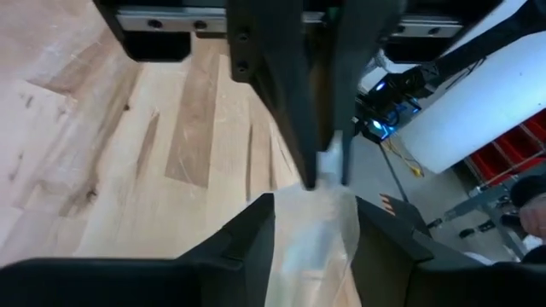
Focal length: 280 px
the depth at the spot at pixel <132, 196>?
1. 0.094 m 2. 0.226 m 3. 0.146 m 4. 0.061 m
2
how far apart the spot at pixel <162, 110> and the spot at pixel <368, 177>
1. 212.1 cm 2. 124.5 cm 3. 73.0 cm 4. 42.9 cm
1
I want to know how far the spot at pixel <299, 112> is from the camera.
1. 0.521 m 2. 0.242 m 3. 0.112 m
3
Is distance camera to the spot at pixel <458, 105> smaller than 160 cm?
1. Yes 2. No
2
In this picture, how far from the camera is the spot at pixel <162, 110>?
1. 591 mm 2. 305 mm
2
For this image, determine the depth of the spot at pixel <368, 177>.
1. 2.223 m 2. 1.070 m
1
